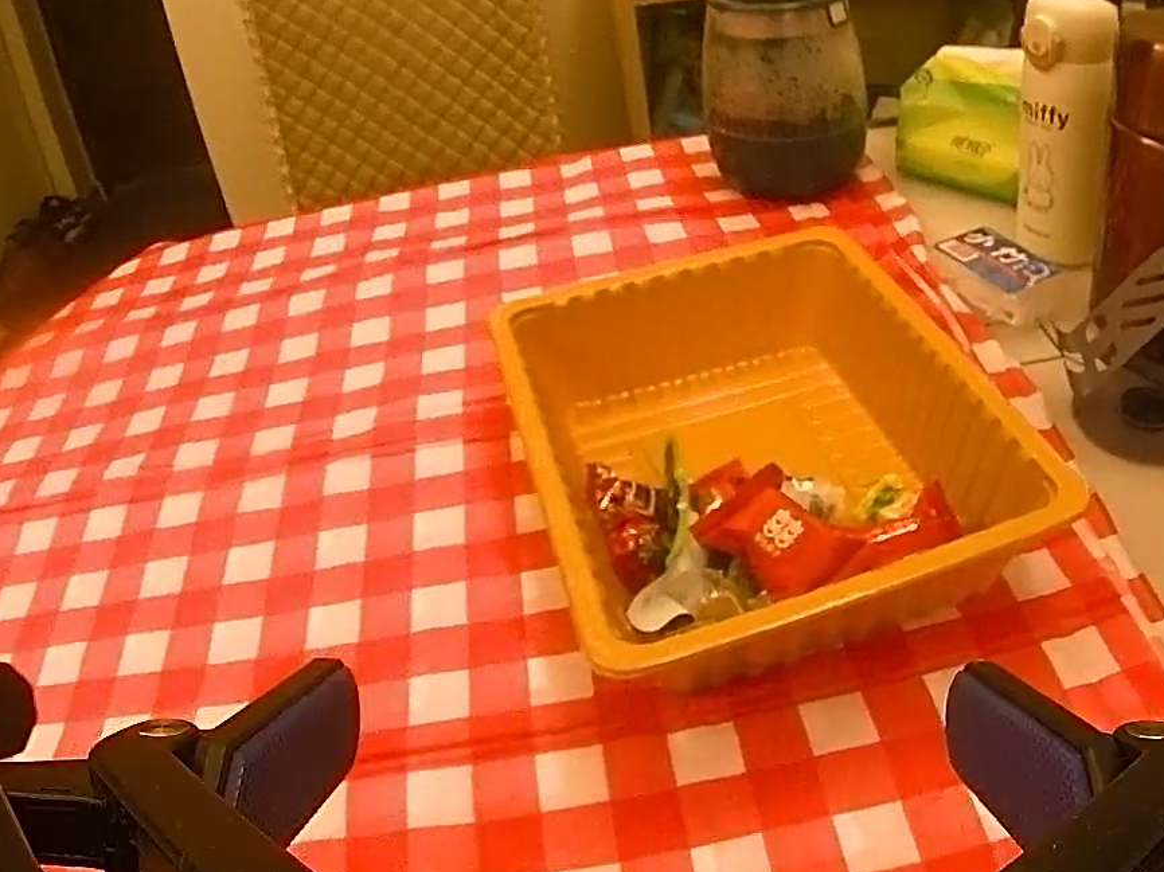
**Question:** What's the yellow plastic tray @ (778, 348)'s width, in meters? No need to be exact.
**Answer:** 0.21m

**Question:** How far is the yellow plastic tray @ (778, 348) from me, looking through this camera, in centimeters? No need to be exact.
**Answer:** 60cm

